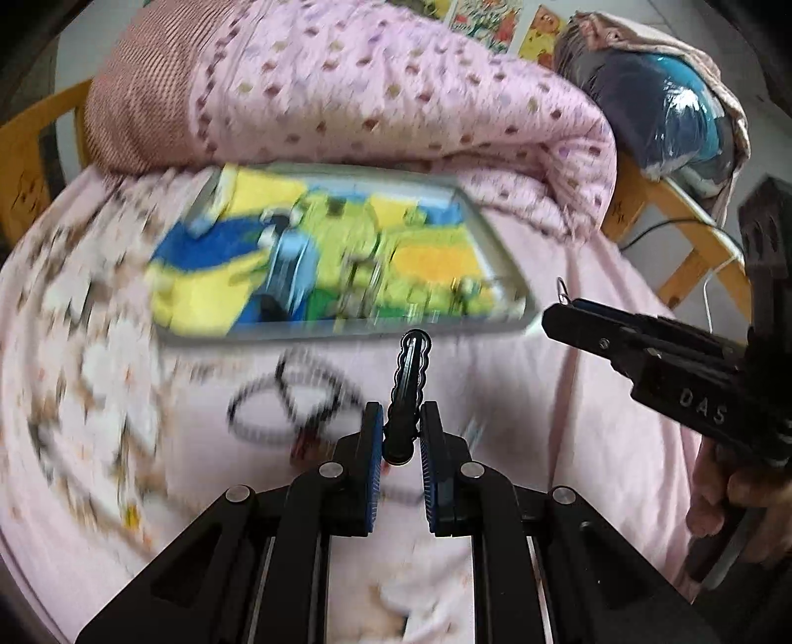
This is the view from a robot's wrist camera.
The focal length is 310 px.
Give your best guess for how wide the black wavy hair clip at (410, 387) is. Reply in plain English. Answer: I'd say 0.013m.
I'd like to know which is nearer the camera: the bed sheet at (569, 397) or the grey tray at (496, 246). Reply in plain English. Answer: The bed sheet is closer.
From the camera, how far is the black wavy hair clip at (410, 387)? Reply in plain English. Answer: Approximately 0.123m.
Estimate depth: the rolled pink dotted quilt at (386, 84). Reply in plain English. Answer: That's 0.283m.
